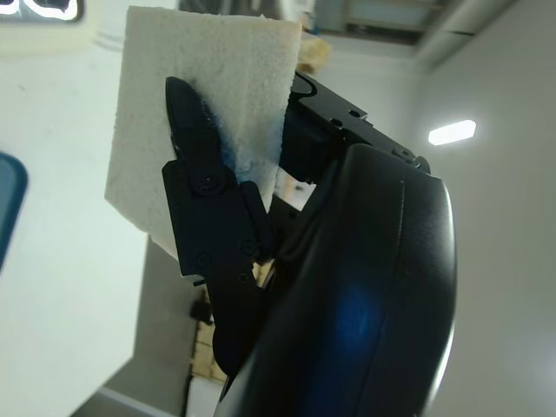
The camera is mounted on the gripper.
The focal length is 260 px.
more remote of the spot at pixel <41, 211> and the spot at pixel <171, 321> = the spot at pixel <171, 321>
the spot at pixel <158, 392> distance from the spot at pixel <392, 14> = 20.5 ft
spatial distance the spot at pixel <429, 44> to the spot at pixel <14, 305> = 19.2 ft
camera range to the spot at pixel <429, 44> = 14.4 ft
